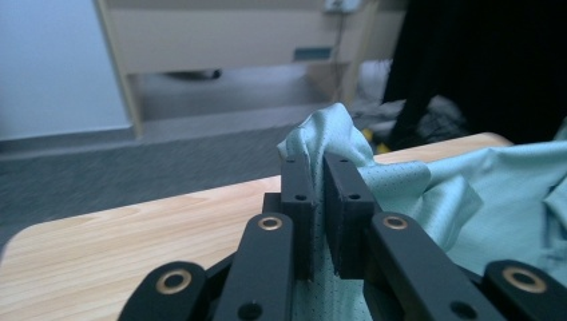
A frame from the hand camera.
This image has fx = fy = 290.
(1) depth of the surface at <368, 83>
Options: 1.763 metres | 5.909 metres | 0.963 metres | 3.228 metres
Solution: 1.763 metres
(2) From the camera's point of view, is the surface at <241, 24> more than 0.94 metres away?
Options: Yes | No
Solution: Yes
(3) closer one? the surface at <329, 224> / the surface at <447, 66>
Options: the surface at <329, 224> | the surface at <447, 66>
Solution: the surface at <329, 224>
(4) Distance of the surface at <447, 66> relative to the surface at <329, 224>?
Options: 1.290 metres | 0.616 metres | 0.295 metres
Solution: 1.290 metres
